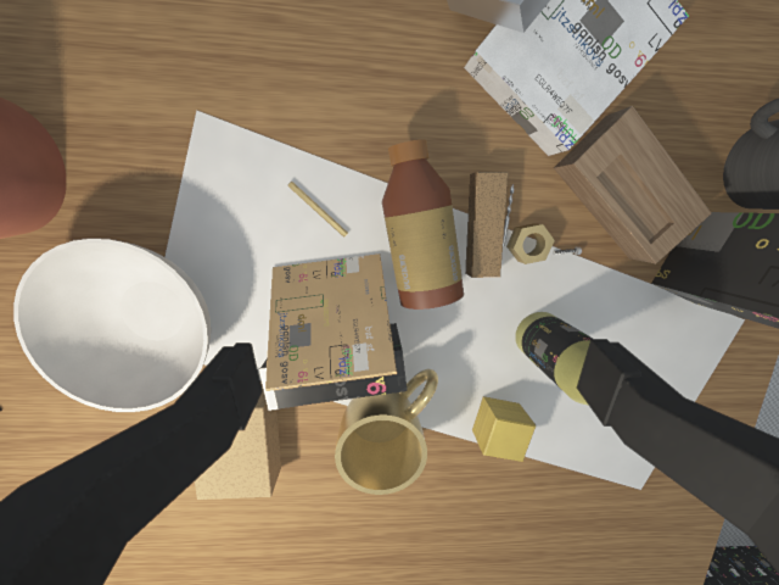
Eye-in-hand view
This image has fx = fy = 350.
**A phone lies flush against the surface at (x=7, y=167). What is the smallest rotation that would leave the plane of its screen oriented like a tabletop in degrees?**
87 deg.

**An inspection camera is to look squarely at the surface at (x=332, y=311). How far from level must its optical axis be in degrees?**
45 deg.

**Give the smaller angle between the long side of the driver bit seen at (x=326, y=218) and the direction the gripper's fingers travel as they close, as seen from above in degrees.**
44 deg.

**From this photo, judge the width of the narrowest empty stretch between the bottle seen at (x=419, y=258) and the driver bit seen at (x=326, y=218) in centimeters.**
3.8 cm.

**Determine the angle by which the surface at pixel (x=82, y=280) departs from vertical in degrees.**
38 deg.

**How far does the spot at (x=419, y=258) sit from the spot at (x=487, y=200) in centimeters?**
8.2 cm.

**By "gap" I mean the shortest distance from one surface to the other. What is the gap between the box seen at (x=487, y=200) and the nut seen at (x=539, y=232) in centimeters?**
1.1 cm.

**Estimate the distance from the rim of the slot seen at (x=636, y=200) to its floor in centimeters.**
0.6 cm.

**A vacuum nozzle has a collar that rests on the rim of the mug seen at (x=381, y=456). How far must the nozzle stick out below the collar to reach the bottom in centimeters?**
5.6 cm.

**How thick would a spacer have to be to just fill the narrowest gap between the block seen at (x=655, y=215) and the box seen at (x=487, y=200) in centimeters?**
4.9 cm.

